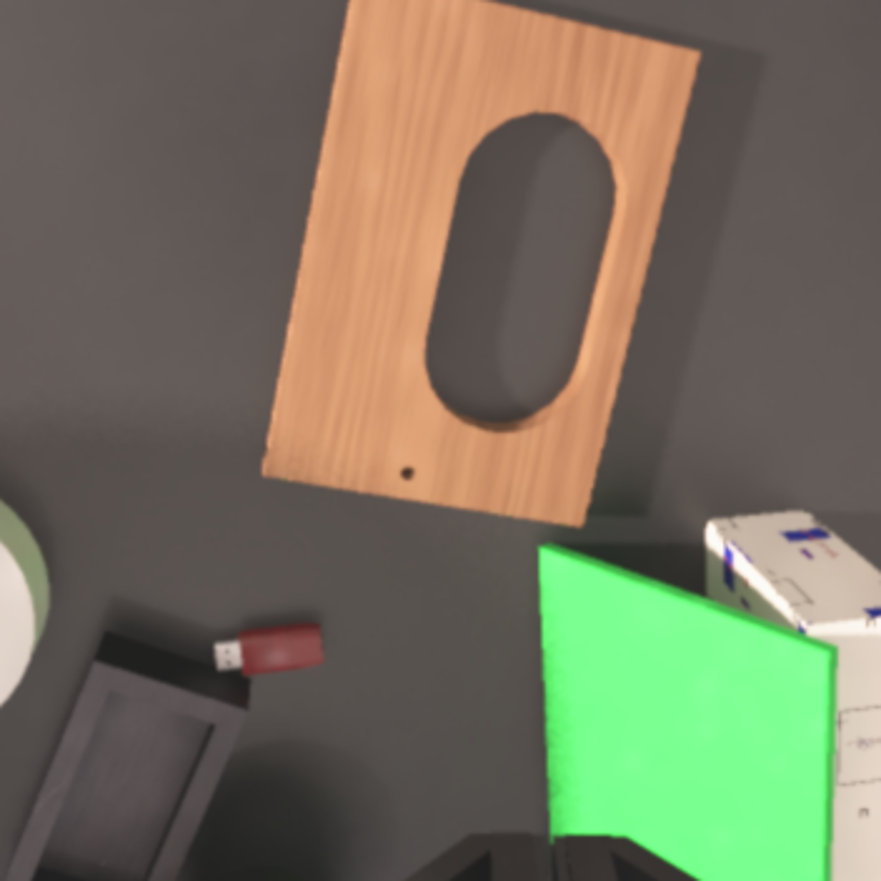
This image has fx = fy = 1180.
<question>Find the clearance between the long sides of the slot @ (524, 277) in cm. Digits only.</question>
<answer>4.5</answer>
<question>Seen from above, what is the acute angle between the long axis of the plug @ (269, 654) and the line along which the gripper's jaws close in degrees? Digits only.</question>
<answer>4</answer>
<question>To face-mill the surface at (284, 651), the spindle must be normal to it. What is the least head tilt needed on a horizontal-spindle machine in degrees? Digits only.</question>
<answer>89</answer>
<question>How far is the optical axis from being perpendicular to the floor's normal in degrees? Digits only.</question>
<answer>72</answer>
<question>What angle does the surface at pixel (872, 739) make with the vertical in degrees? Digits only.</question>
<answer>90</answer>
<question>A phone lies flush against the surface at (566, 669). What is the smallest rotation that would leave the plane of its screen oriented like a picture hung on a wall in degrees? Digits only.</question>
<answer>34</answer>
